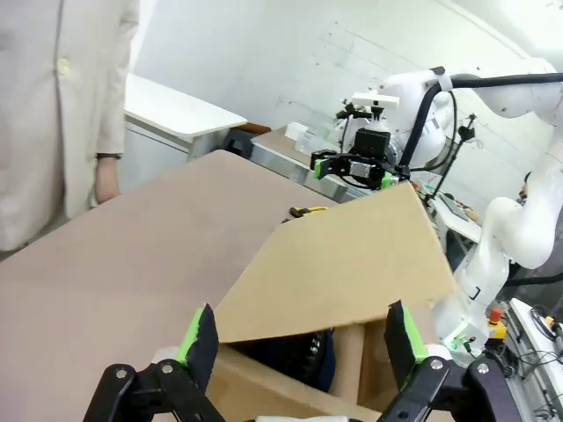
(1) how far the surface at (473, 312) from the surface at (482, 193)
[1] 872.0 cm
[2] 298.9 cm
[3] 510.5 cm
Solution: 2
(2) How far away does the surface at (72, 26) sit from the point where this was shot?
[1] 16.8 cm
[2] 9.9 cm
[3] 5.8 cm
[4] 28.4 cm
Solution: 4
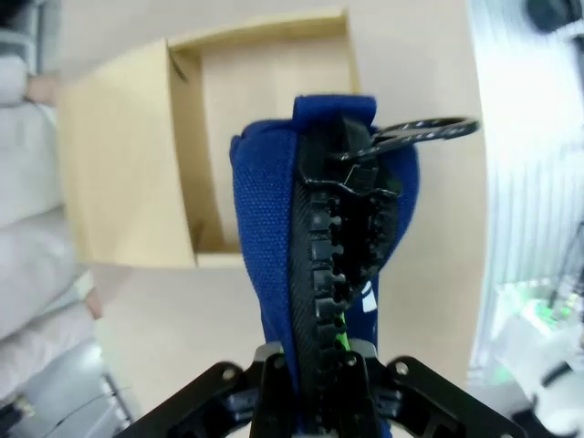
(3) how far the surface at (236, 65) from the surface at (31, 173)
[1] 39.1 cm
[2] 19.1 cm
[3] 4.6 cm
[4] 9.4 cm
Solution: 1
(4) How far away does the surface at (172, 192) sit from the point where this was shot?
[1] 13.3 cm
[2] 32.2 cm
[3] 20.7 cm
[4] 8.6 cm
Solution: 2
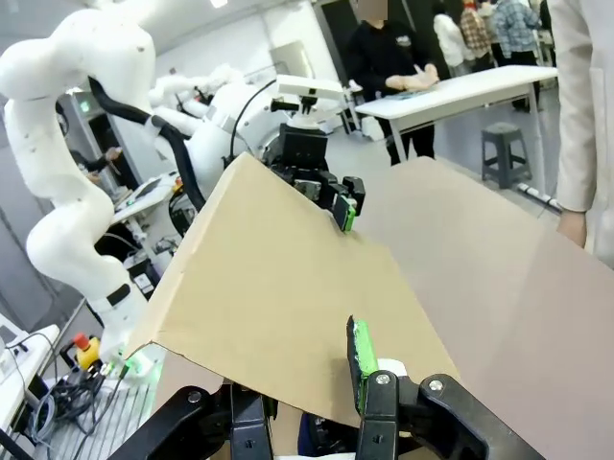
(5) how far the surface at (427, 34) from the surface at (444, 329)
[1] 303.3 cm
[2] 618.6 cm
[3] 1261.9 cm
Solution: 2
(6) How far away does the surface at (580, 306) sit from the point where this was shot?
[1] 87.9 cm
[2] 28.7 cm
[3] 50.2 cm
Solution: 2
